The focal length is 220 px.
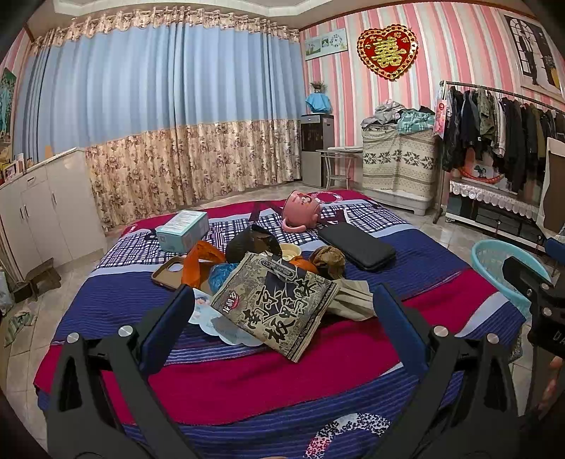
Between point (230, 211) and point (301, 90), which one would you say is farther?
point (301, 90)

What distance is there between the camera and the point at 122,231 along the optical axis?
1.796 m

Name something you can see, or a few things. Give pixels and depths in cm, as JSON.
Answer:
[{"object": "bed", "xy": [247, 388], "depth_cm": 16.2}]

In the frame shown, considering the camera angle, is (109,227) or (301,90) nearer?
(109,227)

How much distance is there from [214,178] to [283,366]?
2556 mm

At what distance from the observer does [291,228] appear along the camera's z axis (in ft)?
1.489

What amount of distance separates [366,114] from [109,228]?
3257 millimetres

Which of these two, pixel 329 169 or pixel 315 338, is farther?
pixel 329 169

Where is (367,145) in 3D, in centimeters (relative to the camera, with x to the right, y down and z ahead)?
(88.8, -82.0, 205.1)

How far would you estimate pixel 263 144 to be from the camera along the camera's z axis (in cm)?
276.4

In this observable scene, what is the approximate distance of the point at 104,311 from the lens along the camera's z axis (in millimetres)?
230

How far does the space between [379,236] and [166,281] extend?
41.3 centimetres

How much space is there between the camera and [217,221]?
52.1 centimetres

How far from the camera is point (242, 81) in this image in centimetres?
228.6

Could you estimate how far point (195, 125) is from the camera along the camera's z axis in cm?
212.9

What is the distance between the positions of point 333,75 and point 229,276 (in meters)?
3.179

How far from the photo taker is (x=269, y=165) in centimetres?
291.7

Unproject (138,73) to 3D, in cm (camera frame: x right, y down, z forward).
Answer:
(-151.5, -158.8, 150.0)
